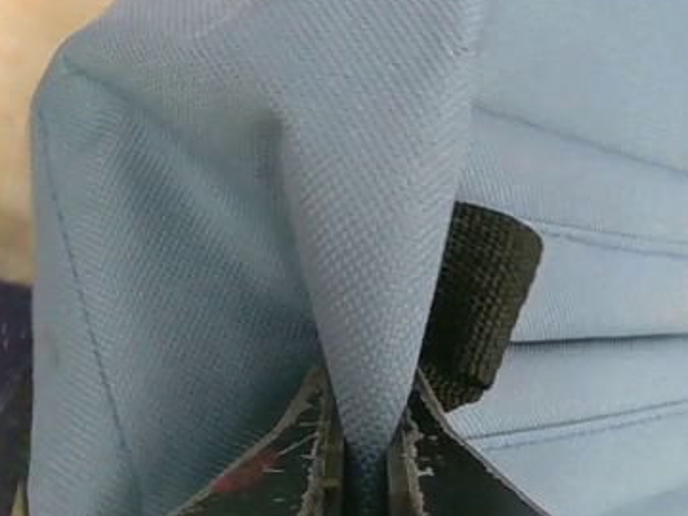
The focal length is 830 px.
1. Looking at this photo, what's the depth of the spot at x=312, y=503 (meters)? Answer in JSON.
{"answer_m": 0.083}
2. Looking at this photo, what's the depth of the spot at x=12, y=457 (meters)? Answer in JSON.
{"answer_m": 0.243}
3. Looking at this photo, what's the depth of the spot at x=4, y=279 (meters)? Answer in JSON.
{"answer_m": 0.245}
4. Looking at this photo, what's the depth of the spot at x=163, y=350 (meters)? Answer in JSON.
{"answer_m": 0.138}
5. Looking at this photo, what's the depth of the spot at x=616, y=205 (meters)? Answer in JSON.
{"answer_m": 0.239}
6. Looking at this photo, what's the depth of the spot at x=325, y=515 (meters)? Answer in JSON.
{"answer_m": 0.083}
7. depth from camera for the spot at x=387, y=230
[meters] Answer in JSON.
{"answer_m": 0.115}
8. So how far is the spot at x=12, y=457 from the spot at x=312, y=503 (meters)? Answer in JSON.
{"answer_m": 0.188}
